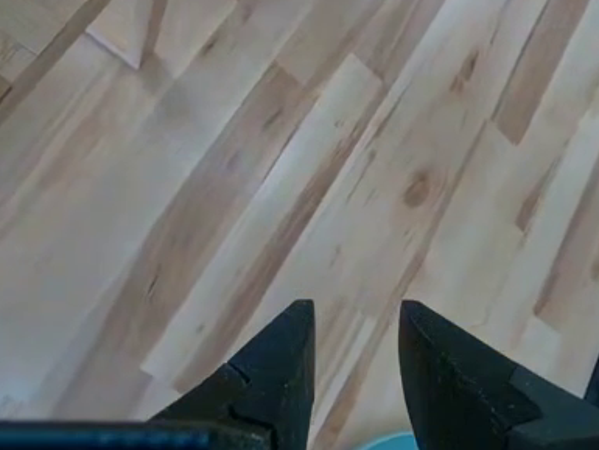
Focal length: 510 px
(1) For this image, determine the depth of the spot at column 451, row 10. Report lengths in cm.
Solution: Roughly 44.5 cm
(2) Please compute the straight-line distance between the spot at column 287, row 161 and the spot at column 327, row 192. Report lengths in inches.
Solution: Roughly 1.5 in
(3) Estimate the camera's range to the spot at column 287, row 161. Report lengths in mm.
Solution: Roughly 373 mm
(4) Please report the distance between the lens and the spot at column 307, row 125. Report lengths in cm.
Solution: Roughly 38.2 cm
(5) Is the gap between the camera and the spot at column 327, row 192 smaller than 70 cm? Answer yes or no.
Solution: Yes
